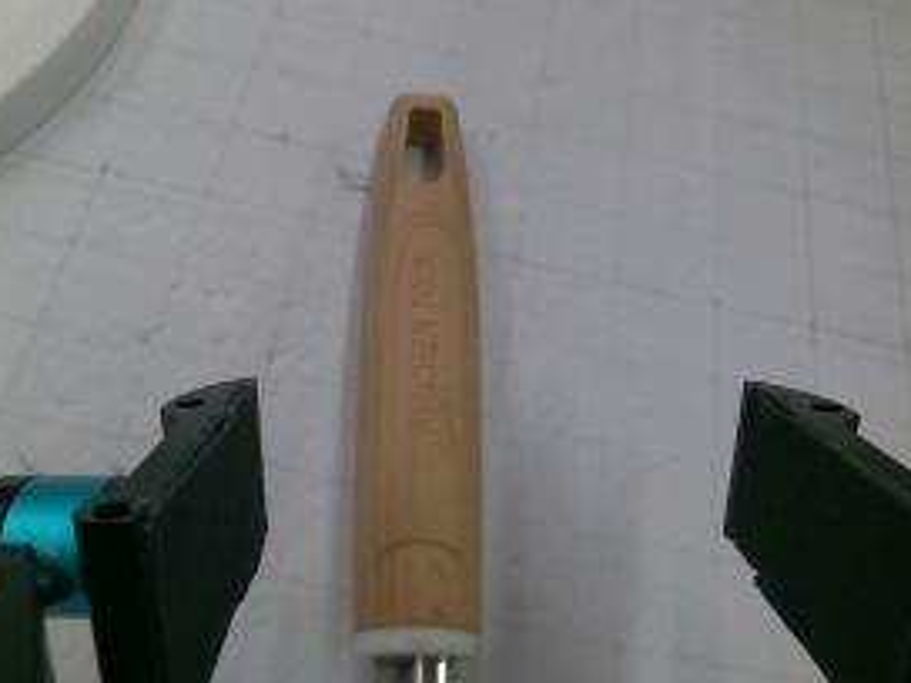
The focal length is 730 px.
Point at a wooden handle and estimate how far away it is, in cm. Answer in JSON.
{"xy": [416, 416], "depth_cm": 12.8}
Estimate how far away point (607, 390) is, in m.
0.157
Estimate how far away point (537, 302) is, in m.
0.163
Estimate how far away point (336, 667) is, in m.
0.129
